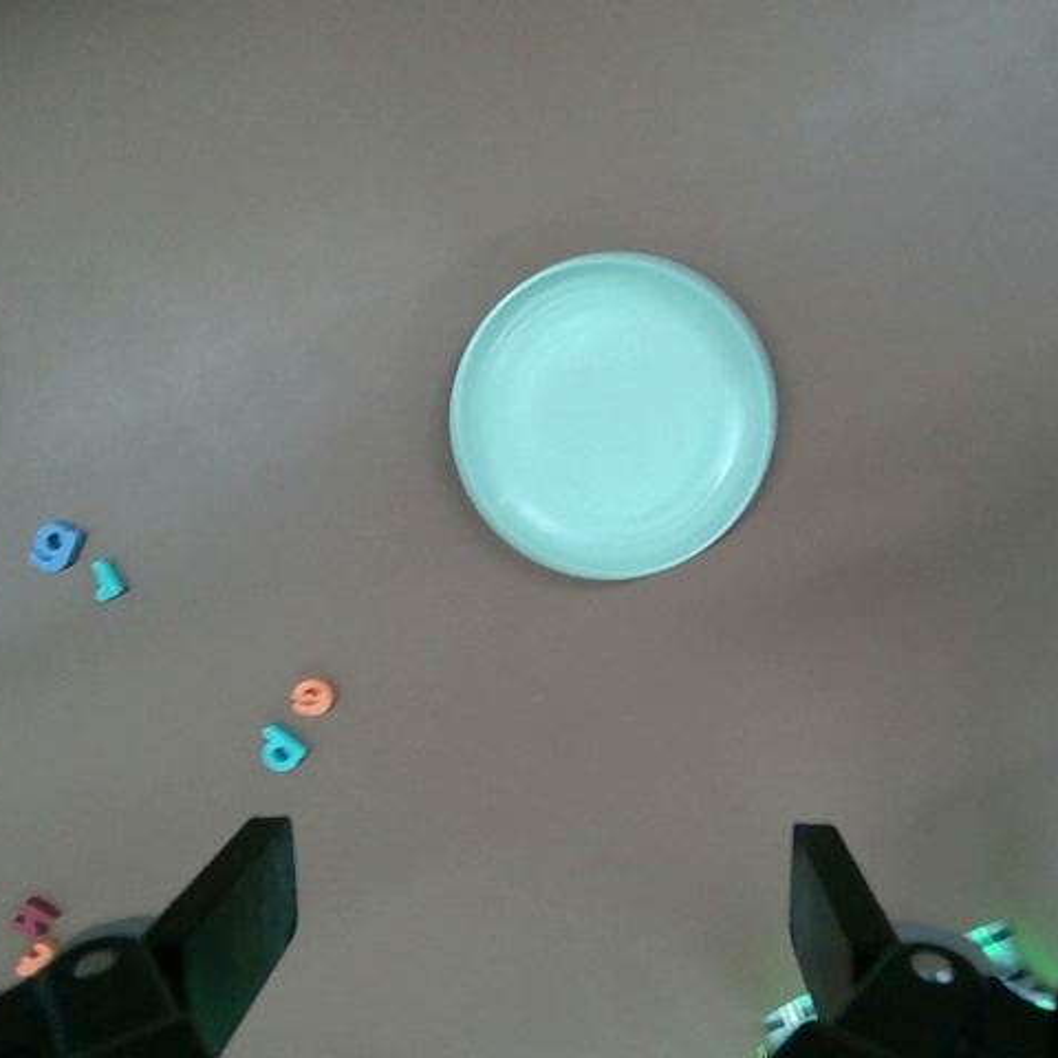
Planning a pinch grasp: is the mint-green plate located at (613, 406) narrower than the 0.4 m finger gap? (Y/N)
Y.
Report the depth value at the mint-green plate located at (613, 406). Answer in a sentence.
The mint-green plate located at (613, 406) has a depth from the camera of 0.547 m.
